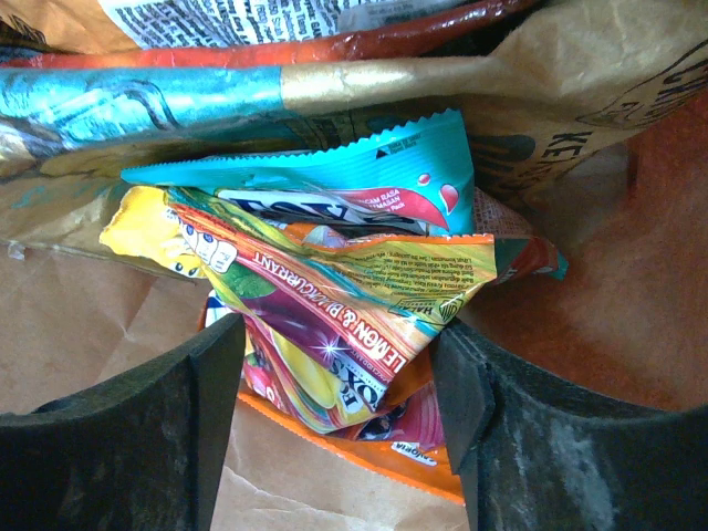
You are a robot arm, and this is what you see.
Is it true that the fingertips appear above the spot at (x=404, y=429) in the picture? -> Yes
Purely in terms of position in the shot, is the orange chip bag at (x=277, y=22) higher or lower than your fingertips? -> Higher
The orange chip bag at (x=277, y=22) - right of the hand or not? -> No
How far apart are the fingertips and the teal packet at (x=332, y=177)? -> 6 cm
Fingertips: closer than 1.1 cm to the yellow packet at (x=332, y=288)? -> No
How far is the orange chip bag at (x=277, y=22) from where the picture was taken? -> 10 cm
